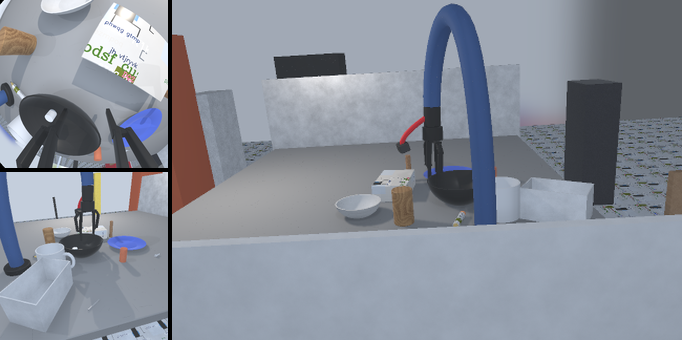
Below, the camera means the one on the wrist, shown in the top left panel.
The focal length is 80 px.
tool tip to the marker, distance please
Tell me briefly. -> Estimated at 8.0 inches.
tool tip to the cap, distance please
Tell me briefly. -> Estimated at 3.4 inches.
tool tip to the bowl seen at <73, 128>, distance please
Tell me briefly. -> Estimated at 3.9 inches.
